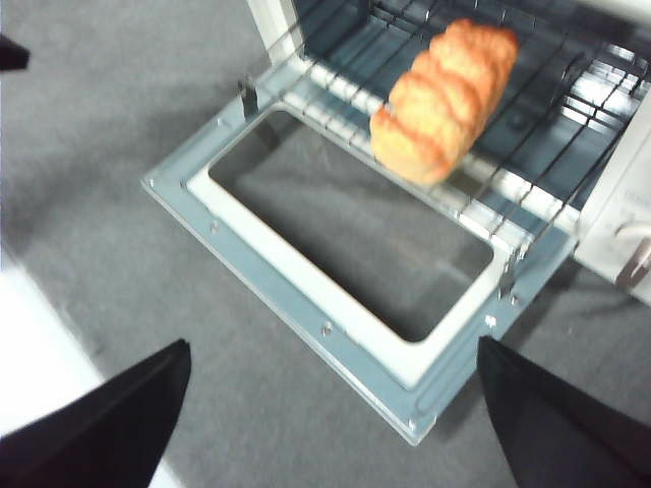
Input: Give me the in-plane correction for aiming the gripper at the bread located at (444, 101). In metres, please. A rough figure will do. Just the number. Positive means right and up.
Output: [0.06, 0.05]
Input: teleop check: sideways distance from claw to the oven, in metres? A rough figure will do. Just the number. Count right as positive.
Output: 0.04
